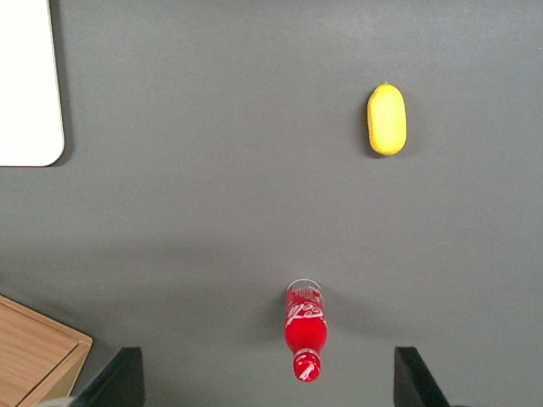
Tell me the distance from the viewpoint to the point at (338, 284). Give it in mm. Answer: Estimated at 610mm.
Tell me the distance from the viewpoint to the point at (86, 56). Give it in mm. Answer: Estimated at 559mm.
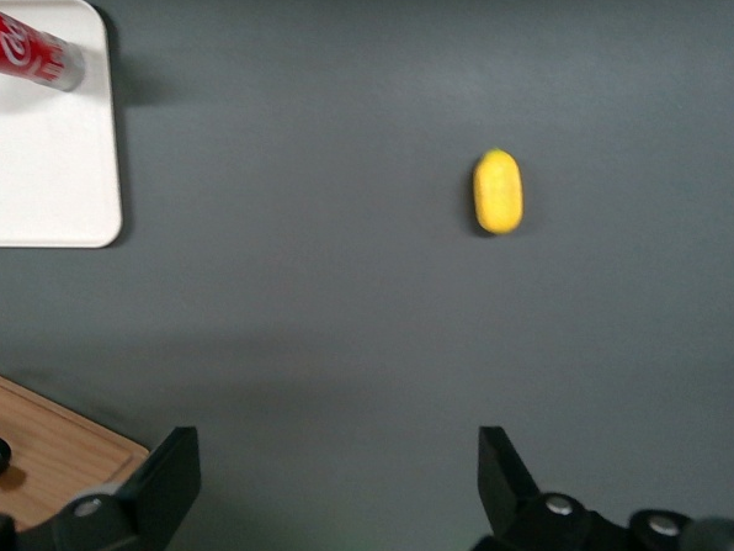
Tell me the distance from the viewpoint to the point at (227, 43). Give it in mm. Answer: Estimated at 513mm.
Tell me the distance from the viewpoint to the point at (405, 539). Give it in mm. Answer: Estimated at 610mm.
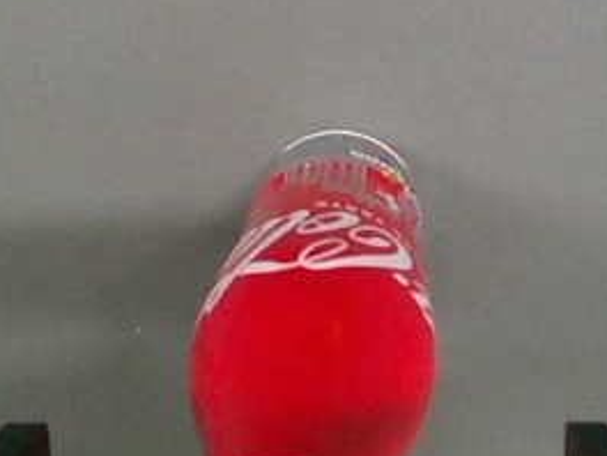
Tell me the distance from the viewpoint to the point at (552, 111). Give it in mm. Answer: Estimated at 278mm.
Tell me the distance from the viewpoint to the point at (40, 139). Give it in mm. Answer: Estimated at 291mm.
